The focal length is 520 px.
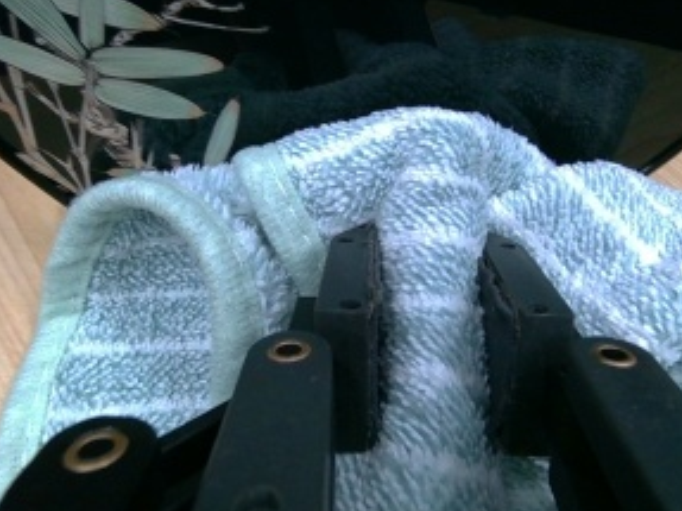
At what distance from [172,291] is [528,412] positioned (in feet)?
0.217

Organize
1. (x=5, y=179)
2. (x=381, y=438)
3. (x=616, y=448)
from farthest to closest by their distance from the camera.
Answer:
(x=5, y=179) > (x=381, y=438) > (x=616, y=448)

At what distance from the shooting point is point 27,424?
9.5 centimetres

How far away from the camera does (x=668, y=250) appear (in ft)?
0.304

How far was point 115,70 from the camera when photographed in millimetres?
94

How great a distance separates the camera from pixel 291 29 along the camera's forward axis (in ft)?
0.302

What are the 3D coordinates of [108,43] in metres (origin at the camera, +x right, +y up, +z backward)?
(-0.039, 0.036, -0.091)

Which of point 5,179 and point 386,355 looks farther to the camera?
point 5,179

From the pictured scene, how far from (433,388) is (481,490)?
17 millimetres

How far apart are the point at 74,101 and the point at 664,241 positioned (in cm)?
11.3

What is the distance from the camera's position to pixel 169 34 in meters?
0.090

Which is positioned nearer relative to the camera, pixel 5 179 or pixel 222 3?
pixel 222 3

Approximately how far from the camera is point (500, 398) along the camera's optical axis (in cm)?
7.9

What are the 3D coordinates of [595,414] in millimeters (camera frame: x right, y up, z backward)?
(31, -19, -60)

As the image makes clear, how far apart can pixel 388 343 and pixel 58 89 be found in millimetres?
74

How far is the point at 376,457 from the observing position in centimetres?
7.9

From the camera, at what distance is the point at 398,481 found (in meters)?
0.077
